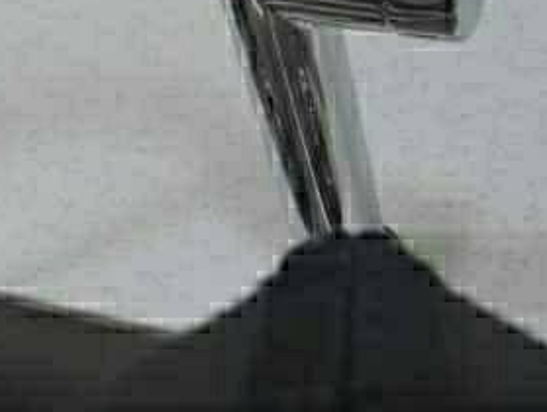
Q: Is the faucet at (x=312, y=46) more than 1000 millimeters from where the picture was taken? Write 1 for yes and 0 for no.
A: 0
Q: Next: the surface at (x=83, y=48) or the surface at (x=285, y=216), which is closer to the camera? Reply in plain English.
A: The surface at (x=285, y=216), I think.
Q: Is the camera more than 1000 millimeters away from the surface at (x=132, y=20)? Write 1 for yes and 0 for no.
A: 0
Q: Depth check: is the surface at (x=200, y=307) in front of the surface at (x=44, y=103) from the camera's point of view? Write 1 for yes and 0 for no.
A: 1
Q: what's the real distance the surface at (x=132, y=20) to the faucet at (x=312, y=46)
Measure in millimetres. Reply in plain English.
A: Estimated: 259 millimeters.
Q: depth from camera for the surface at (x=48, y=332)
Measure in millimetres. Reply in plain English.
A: The depth is 587 millimeters.
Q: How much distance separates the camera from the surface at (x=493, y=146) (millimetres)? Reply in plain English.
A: I'd estimate 565 millimeters.
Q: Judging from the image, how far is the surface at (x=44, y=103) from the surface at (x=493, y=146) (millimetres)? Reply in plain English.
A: Around 225 millimeters, point to point.
